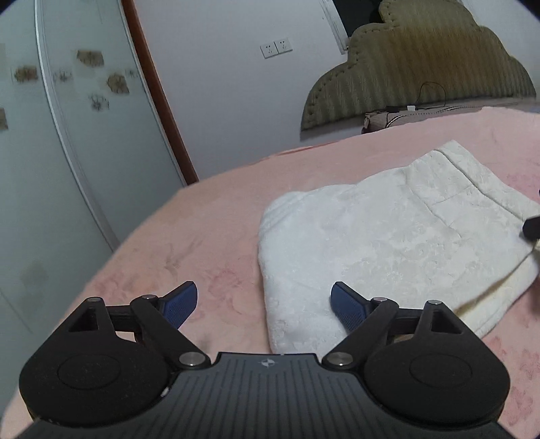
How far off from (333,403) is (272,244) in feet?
0.52

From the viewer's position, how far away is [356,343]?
0.07 m

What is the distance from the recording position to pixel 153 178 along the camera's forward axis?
1215 mm

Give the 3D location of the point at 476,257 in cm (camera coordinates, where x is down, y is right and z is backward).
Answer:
(1.8, 12.9, -11.6)

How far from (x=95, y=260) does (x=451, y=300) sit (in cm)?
94.1

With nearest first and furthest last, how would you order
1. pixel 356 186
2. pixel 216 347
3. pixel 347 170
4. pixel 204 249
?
pixel 216 347 → pixel 356 186 → pixel 204 249 → pixel 347 170

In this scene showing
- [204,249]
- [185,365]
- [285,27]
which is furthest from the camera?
[285,27]

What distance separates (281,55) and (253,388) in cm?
156.7

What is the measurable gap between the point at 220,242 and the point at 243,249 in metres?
0.05

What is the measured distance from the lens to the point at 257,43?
1.19 m

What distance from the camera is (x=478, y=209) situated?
6.24 inches

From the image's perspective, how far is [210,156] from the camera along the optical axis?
153.9cm

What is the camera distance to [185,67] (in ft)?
4.20

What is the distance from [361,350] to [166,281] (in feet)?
0.83

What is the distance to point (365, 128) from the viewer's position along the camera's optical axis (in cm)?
122.2

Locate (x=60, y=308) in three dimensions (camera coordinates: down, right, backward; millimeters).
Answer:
(238, -615, -523)

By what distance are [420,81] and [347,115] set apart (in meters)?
0.54

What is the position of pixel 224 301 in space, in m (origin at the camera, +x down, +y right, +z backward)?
(0.064, -0.039, -0.214)

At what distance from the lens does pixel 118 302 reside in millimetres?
249

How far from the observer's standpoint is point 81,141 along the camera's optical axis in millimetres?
735

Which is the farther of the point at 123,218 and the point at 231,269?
the point at 123,218

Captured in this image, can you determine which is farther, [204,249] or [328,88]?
[328,88]

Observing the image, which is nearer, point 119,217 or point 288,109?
point 119,217
